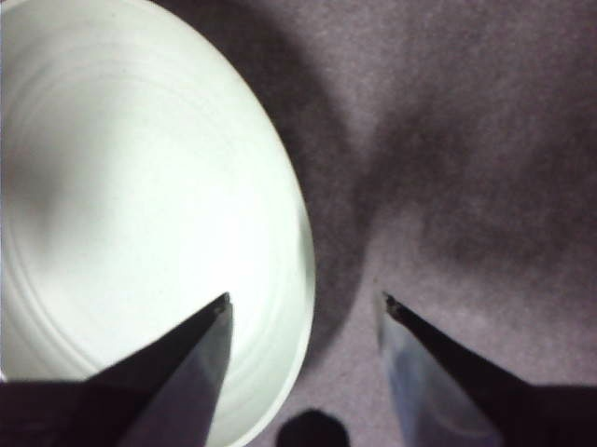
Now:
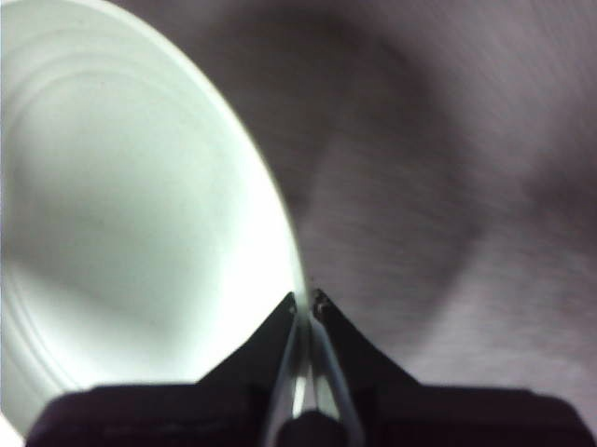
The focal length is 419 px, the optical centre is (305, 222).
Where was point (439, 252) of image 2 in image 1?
[320, 213]
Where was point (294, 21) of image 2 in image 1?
out of view
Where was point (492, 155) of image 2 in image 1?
[362, 94]
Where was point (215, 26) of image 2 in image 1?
out of view
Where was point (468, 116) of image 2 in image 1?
[331, 49]
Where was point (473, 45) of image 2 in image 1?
out of view
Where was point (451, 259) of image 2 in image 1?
[332, 219]
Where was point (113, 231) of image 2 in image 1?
out of view
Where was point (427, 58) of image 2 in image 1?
out of view
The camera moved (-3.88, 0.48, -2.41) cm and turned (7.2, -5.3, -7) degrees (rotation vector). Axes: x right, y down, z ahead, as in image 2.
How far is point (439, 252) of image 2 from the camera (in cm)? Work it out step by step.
In image 1: (320, 213)
Lens distortion: small
Corrected for the turn = (320, 213) rotated by (-7.2, 5.3, 7) degrees = (357, 270)
Parallax in x = 357 - 439 = -82 px
Pixels from centre = 357 - 305 = 52 px
Depth = (focal length * move right - pixels from centre * move ahead) / parallax = (419 * (-3.88) - 52 * (-2.41)) / (-82) = (-1625.72 - (-125.32)) / (-82) = -1500.4 / (-82) = 18.3 cm
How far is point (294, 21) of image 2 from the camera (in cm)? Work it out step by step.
In image 1: out of view, so can't triangulate
Depth ≈ 20.4 cm
